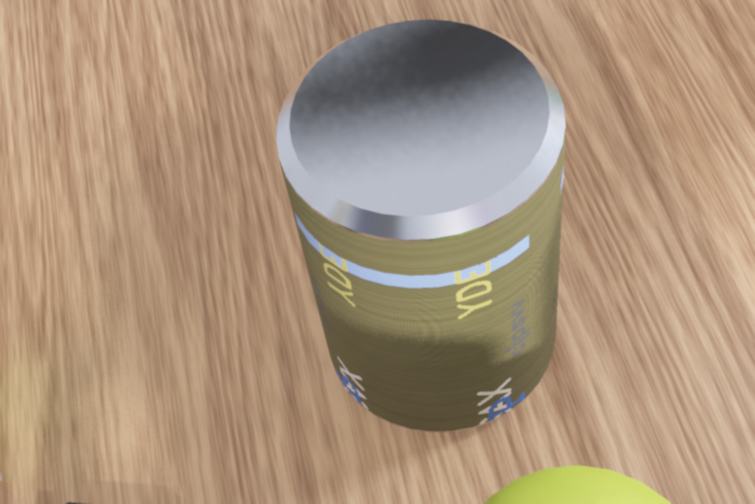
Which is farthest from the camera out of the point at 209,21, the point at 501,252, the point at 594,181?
the point at 209,21

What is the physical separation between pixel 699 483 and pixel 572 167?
125 mm

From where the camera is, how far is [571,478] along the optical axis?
0.975ft

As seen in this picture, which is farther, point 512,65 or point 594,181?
point 594,181

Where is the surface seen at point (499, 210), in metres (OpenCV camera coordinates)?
(0.029, -0.010, 0.284)

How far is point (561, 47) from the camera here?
0.459 meters

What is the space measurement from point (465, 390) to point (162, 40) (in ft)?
0.718

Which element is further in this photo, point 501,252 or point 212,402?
point 212,402

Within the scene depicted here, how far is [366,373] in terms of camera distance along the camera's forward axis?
0.349 metres

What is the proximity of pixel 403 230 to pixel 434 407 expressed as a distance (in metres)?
0.087

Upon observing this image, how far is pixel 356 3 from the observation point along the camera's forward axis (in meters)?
0.484

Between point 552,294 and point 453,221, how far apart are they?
72mm

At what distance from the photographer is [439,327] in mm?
315

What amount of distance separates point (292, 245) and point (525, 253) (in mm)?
132

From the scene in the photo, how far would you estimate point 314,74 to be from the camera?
1.022ft

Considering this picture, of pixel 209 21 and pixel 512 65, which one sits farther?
pixel 209 21

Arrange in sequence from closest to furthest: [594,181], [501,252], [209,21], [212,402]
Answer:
[501,252] < [212,402] < [594,181] < [209,21]

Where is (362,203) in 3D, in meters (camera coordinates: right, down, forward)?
(-0.004, -0.012, 0.285)

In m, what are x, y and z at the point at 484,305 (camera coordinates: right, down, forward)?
(0.028, 0.014, 0.311)

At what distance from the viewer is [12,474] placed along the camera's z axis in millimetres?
376

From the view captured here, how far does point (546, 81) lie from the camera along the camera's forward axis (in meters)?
0.304

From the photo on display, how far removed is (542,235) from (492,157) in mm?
29

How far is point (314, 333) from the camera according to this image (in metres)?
0.395
